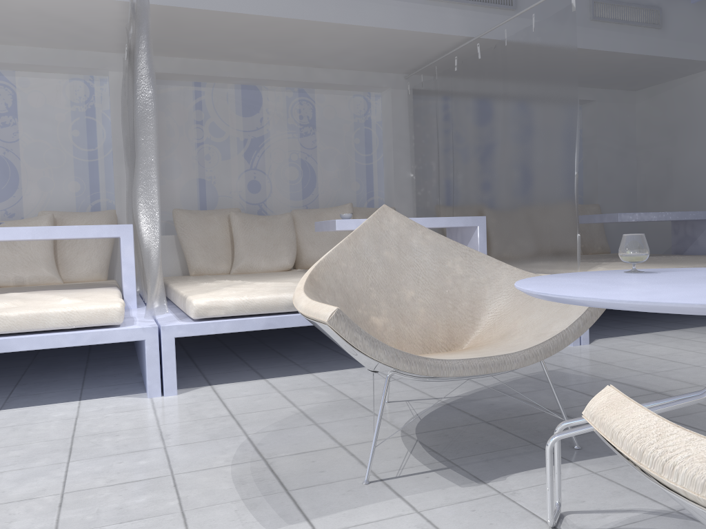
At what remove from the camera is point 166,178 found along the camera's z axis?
467cm

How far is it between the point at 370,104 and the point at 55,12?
2.55 metres

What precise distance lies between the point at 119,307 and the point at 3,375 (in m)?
1.06

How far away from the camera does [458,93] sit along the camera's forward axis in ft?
14.5

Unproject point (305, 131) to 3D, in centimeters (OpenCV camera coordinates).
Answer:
(-39, -111, 507)

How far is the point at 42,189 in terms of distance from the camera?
4.36 m

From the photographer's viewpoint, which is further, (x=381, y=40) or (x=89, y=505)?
(x=381, y=40)

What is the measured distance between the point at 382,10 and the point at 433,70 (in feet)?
3.92

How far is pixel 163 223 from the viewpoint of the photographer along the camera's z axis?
4.67m

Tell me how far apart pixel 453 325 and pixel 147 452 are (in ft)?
3.50

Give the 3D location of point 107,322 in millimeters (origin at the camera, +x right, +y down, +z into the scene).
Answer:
(-1006, 236, 2502)

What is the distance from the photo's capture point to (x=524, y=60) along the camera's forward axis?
3.68 metres

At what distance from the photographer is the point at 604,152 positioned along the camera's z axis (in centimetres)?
599

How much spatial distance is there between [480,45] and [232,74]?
186cm

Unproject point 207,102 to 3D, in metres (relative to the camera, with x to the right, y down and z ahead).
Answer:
(-1.14, -1.26, 4.76)

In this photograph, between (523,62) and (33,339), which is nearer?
(33,339)

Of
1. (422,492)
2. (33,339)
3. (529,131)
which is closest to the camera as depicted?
(422,492)

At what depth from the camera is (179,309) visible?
10.3 ft

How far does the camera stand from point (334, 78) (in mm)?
4931

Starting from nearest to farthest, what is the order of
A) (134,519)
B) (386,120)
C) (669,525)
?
1. (669,525)
2. (134,519)
3. (386,120)

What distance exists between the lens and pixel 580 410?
2159 millimetres

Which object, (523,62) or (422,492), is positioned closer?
(422,492)

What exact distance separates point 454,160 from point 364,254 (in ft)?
8.34
